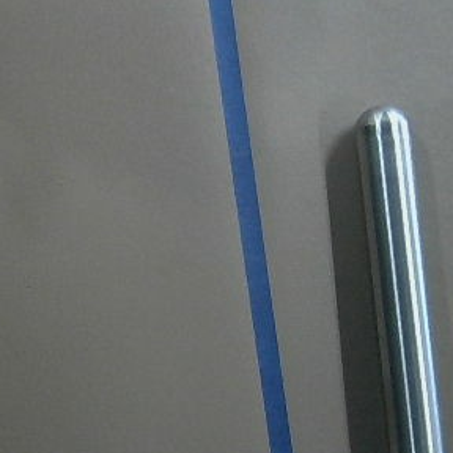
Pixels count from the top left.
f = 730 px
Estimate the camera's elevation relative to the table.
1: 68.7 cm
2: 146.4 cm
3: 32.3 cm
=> 3: 32.3 cm
